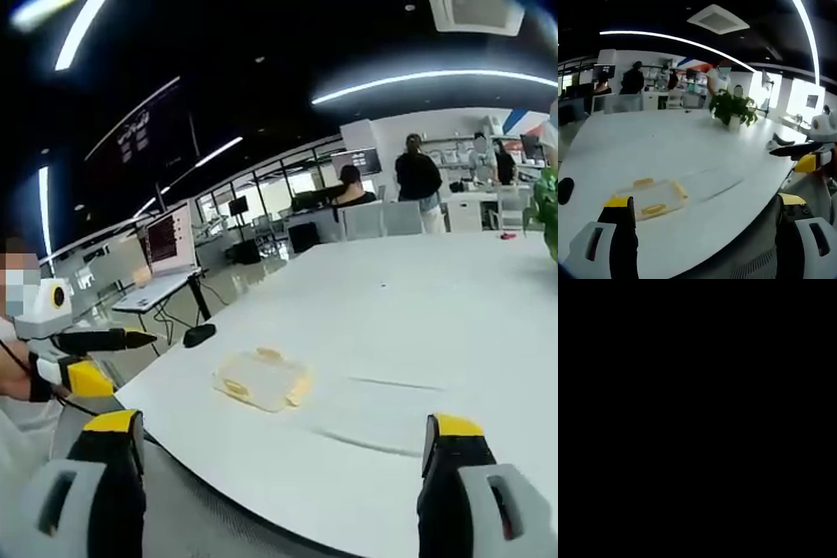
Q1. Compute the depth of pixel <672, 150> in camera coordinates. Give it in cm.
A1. 52.6

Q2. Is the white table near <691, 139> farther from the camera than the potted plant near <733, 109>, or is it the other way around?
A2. potted plant

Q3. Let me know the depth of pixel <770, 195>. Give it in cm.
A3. 33.3

